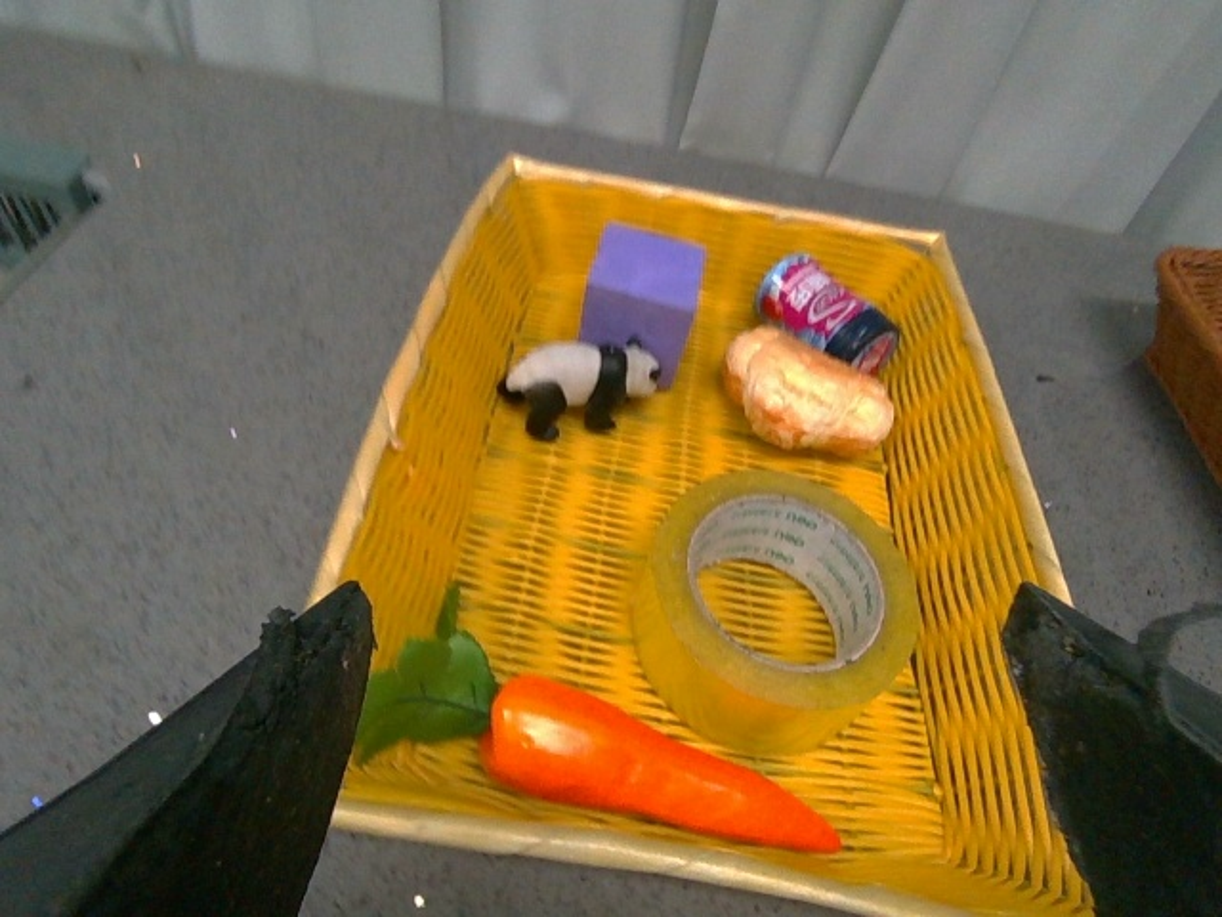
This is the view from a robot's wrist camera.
Question: Give your best guess for how wide the tape is. Answer in millimetres.
Answer: I'd estimate 104 mm.

Question: Give me the direct distance from the tape at pixel (753, 702) to the basket at pixel (930, 791). Answer in millimetres.
Answer: Just about 101 mm.

Question: which one closer to camera, the purple block or the tape?
Answer: That would be the tape.

